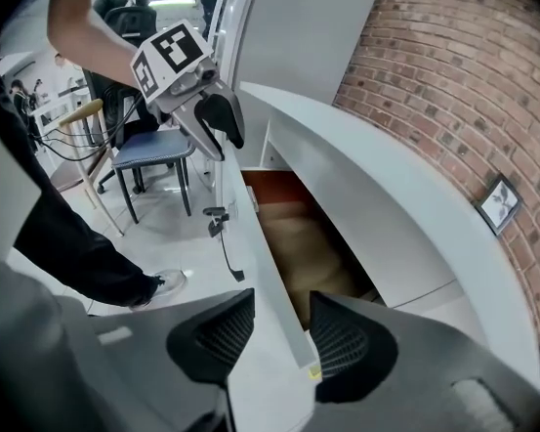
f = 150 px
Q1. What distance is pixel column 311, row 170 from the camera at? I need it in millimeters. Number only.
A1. 169

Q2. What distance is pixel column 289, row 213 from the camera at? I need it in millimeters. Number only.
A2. 367

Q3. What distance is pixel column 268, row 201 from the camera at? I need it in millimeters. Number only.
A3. 371

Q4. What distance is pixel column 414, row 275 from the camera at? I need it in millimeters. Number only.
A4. 71

